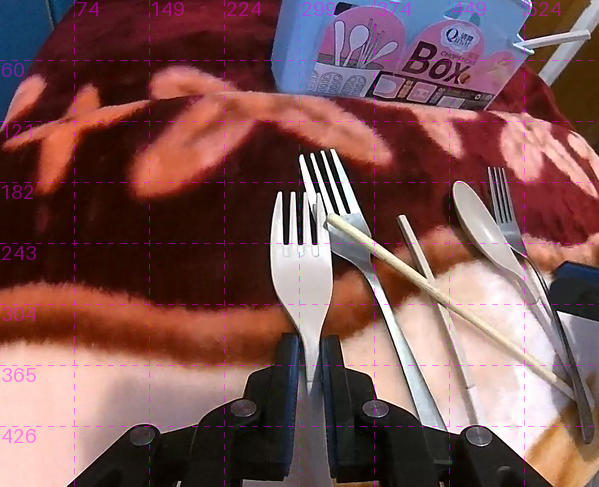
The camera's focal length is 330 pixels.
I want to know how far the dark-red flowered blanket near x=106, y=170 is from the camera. Approx. 14.3 centimeters.
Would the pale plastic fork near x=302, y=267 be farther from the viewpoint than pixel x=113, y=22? No.
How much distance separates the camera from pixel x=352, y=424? Approx. 7.3 centimeters.
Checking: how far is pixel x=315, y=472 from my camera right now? Approx. 10.1 centimeters.
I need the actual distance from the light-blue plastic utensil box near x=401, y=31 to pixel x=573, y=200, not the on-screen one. Approx. 19.5 centimeters.
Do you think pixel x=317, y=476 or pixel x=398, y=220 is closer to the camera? Pixel x=317, y=476.
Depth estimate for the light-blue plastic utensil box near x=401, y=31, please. Approx. 15.6 centimeters.
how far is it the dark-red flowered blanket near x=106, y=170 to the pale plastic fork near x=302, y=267 Approx. 10.8 centimeters.
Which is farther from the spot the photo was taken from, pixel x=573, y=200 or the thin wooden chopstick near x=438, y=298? Pixel x=573, y=200.
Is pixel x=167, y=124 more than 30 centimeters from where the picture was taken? No.
